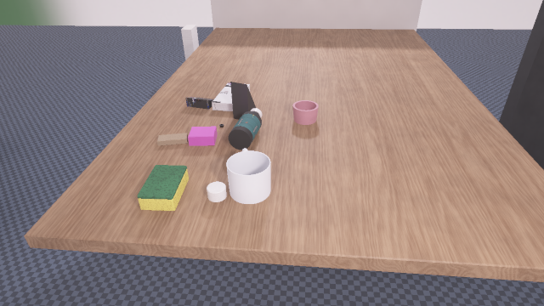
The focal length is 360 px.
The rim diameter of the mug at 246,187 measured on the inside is 7.3 cm.
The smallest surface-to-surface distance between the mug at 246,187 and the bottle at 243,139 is 6.3 cm.
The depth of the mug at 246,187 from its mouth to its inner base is 5.3 cm.
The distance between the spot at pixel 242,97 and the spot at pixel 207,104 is 12.9 cm.
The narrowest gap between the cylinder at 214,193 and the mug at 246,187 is 0.6 cm.
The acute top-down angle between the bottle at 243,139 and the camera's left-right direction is 76 degrees.
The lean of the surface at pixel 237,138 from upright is 0 degrees.
